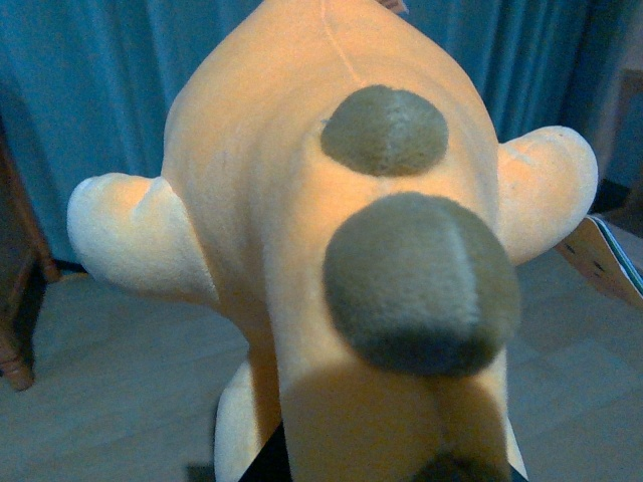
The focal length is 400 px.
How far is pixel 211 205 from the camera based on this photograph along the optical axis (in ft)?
0.33

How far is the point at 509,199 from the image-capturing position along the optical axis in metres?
0.12

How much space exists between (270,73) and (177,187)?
40mm

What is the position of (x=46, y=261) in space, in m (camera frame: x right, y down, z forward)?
(-0.705, 0.041, 1.015)

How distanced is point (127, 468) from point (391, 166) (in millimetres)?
716

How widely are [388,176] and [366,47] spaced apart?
6.0 cm

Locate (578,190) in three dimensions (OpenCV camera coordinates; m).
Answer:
(0.084, -0.018, 0.130)

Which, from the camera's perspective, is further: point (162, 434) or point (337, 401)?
point (162, 434)

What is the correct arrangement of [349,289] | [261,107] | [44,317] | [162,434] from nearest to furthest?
[349,289] < [261,107] < [162,434] < [44,317]

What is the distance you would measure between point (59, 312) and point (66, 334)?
8.5cm

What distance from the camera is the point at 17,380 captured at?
2.361ft

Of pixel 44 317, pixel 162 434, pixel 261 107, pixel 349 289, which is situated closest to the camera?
pixel 349 289

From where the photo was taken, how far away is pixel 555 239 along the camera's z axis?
0.436ft

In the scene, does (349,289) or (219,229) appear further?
(219,229)

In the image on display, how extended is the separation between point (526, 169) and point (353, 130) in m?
0.09

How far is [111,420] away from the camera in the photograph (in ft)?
2.22

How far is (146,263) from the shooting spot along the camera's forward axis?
113 millimetres

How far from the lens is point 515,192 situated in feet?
0.41

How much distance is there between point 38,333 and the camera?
0.85 m

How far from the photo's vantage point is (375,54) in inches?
4.06

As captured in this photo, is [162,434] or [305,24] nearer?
[305,24]

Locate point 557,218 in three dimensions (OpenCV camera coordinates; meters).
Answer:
(0.076, -0.009, 0.129)

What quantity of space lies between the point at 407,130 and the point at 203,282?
0.253 feet
